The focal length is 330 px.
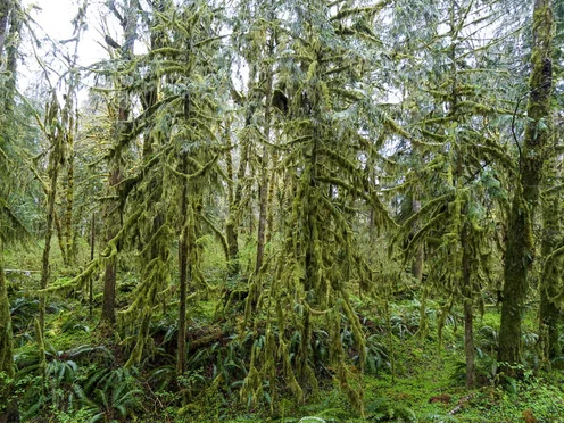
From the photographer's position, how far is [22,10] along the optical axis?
6163mm

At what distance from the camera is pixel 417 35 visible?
248 inches

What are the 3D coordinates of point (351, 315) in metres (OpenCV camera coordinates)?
(0.97, 1.46, 4.76)

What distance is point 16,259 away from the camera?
1173 centimetres

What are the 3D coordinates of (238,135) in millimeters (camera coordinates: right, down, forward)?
(-878, -1499, 6501)

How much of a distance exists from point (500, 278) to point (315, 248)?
522cm

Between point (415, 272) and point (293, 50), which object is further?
point (415, 272)

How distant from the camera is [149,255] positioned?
6078mm

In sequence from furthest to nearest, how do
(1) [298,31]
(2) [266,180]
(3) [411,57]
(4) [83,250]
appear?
(4) [83,250] → (2) [266,180] → (3) [411,57] → (1) [298,31]

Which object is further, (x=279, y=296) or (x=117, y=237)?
(x=117, y=237)

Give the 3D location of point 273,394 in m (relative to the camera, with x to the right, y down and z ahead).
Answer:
(-0.14, 2.77, 5.07)

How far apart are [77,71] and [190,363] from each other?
20.5 ft

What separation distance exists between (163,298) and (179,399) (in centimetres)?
196

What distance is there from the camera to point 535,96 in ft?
18.2

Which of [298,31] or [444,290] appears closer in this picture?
[298,31]

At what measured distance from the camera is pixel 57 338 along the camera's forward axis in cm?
763

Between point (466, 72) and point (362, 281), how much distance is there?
3.75 meters

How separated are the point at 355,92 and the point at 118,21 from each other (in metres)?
6.23

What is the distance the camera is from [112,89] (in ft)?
20.9

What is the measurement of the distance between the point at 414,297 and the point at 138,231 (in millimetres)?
8862

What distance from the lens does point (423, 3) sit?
19.2 feet

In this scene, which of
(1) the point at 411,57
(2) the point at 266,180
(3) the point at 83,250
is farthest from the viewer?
(3) the point at 83,250

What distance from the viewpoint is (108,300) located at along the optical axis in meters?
7.81
